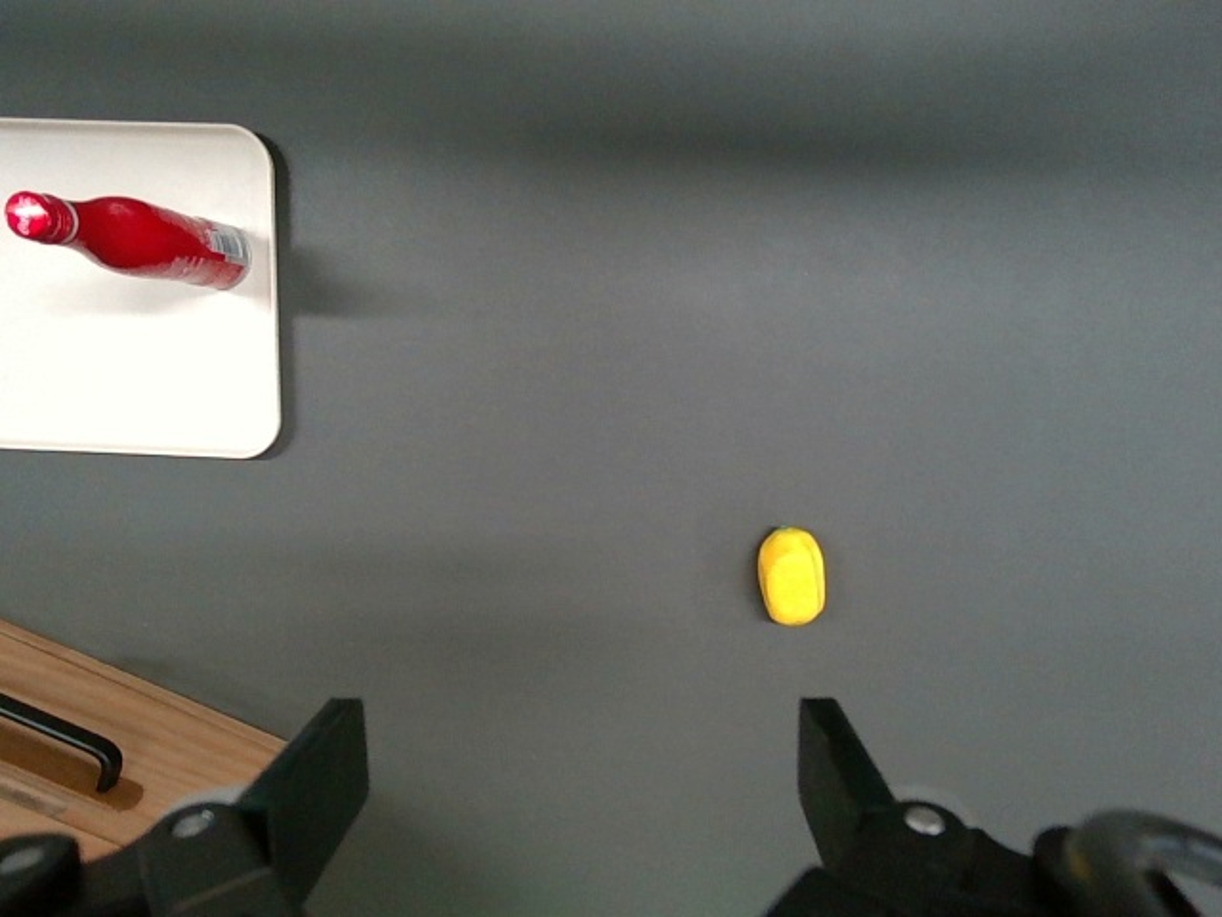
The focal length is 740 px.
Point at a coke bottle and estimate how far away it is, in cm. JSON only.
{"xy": [130, 237], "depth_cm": 46.5}
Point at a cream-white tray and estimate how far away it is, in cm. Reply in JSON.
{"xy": [134, 362], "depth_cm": 60.7}
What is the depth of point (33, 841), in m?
0.093
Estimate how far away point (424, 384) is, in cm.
60.2
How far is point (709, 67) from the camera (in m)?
0.560
